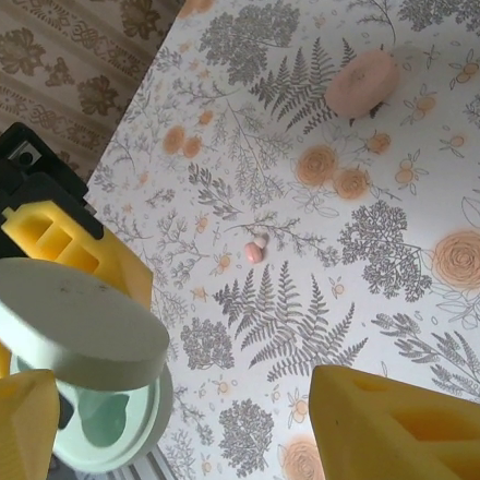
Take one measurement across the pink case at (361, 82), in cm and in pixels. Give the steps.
True size ≈ 4.3 cm
Edges: (347, 65), (379, 103)
Size in the image = sqrt((379 - 347)^2 + (103 - 65)^2) = 50 px
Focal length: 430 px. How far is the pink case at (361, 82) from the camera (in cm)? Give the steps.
Distance from the camera = focal length * true size / size in the image = 430 * 4.3 / 50 = 37.0 cm
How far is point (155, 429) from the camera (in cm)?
11.4
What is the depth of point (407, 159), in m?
0.335
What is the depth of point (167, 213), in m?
0.524
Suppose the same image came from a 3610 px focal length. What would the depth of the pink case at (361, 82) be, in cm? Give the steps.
Distance from the camera = focal length * true size / size in the image = 3610 * 4.3 / 50 = 310.5 cm
